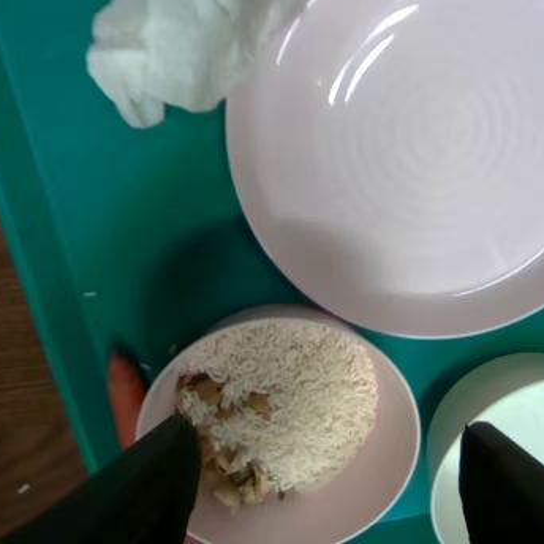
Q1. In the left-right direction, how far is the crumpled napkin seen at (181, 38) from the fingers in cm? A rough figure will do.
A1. left: 5

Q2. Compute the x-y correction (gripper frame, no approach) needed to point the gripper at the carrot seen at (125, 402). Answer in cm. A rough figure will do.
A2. left: 10; down: 9

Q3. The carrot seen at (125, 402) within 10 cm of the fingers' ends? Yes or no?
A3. no

